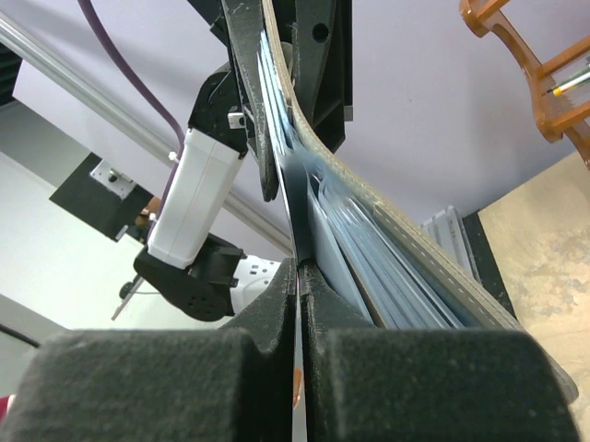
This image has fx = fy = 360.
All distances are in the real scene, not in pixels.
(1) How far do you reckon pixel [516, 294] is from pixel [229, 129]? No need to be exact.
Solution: Just about 43 cm.
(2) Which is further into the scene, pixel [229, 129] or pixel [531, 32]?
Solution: Farther: pixel [531, 32]
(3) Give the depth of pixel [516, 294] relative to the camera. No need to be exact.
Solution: Roughly 48 cm from the viewpoint.
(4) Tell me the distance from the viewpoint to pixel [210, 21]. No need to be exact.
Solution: Depth: 27 cm.
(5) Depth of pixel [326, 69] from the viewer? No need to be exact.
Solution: Looks like 20 cm.
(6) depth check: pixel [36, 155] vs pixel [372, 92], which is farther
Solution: That's pixel [36, 155].
